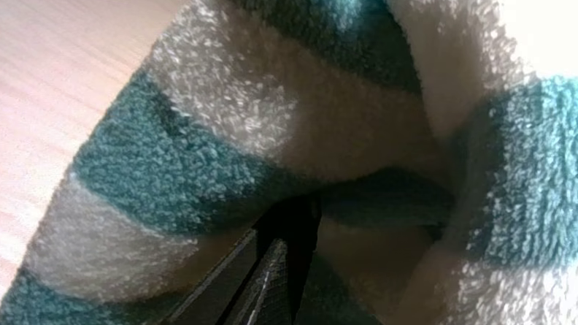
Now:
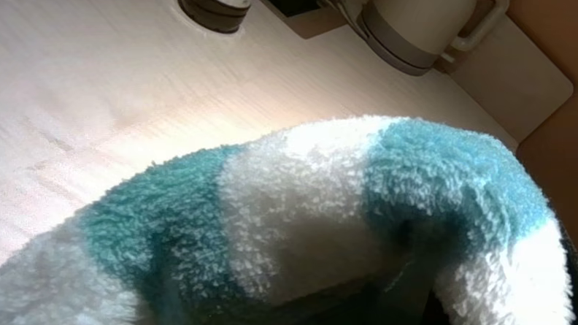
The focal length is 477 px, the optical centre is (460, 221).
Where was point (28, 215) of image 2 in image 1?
out of view
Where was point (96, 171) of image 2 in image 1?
out of view
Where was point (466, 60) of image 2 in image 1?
out of view
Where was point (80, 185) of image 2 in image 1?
out of view
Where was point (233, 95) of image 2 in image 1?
out of view
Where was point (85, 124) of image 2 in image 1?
out of view
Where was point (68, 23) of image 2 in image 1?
out of view
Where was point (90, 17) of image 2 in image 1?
out of view
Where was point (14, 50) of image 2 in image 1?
out of view
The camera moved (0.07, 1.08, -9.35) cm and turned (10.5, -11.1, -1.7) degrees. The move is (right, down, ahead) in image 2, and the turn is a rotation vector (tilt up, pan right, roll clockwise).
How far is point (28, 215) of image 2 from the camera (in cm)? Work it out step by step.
Match in image 1: out of view, so can't triangulate
Estimated depth ≈ 28.9 cm
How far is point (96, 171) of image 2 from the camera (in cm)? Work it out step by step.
Match in image 1: out of view, so can't triangulate
Estimated depth ≈ 33.4 cm
